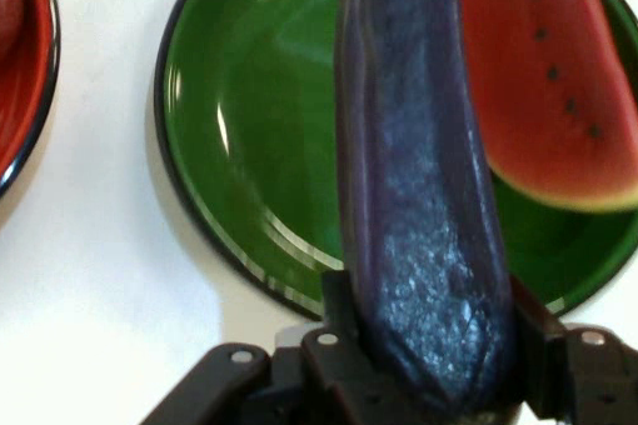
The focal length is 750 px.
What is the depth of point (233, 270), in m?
0.33
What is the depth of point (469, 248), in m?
0.16
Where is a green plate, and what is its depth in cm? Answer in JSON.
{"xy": [243, 69], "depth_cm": 35.6}
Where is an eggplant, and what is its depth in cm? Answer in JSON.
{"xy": [422, 233], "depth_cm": 16.0}
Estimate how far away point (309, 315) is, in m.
0.31
